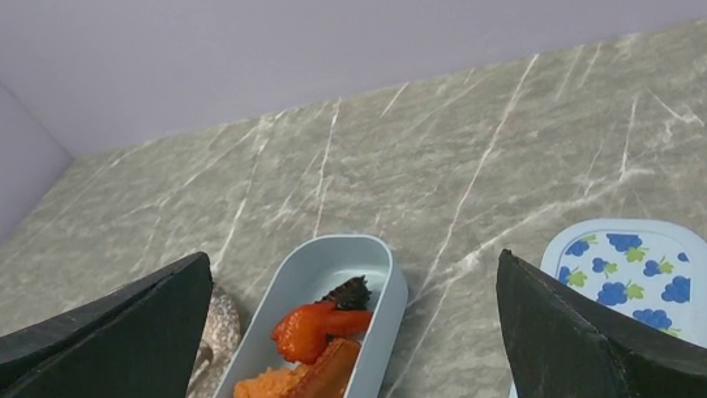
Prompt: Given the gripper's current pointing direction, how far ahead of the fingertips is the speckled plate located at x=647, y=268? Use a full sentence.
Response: The fingertips would draw even with the speckled plate located at x=647, y=268 after a forward move of 0.093 meters.

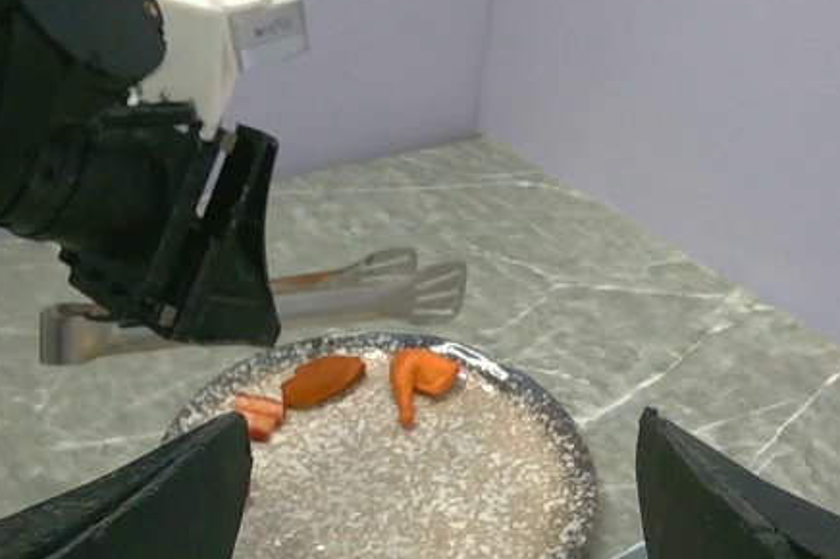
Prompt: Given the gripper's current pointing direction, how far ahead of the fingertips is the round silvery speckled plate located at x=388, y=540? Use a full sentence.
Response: The fingertips would draw even with the round silvery speckled plate after a forward move of 0.112 meters.

